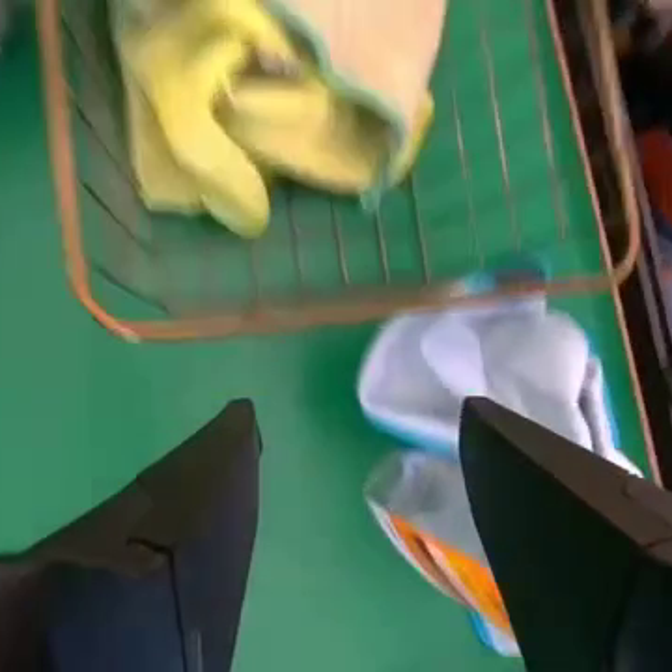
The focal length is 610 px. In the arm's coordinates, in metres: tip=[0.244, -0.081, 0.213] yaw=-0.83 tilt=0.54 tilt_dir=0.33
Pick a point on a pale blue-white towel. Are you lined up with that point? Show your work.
Pale blue-white towel: pixel (488, 374)
Where the gripper would land: (225, 425)
Offset right in the image: about 0.105 m
Offset up in the image: about 0.023 m
Image right, in the arm's axes = (cos(yaw), sin(yaw)) = (cos(-0.83), sin(-0.83)) = (0.675, -0.738)
Image up, in the arm's axes = (-sin(yaw), cos(yaw)) = (0.738, 0.675)
Move = offset right * image right + offset up * image up = 0.105 * (0.675, -0.738) + 0.023 * (0.738, 0.675) = (0.088, -0.062) m
Target = tip + move = (0.244, -0.081) + (0.088, -0.062) = (0.332, -0.143) m
Distance to move = sqrt(0.088^2 + (-0.062)^2) = 0.108 m
Lined up (within 0.02 m)? 0.108 >= 0.02, so no
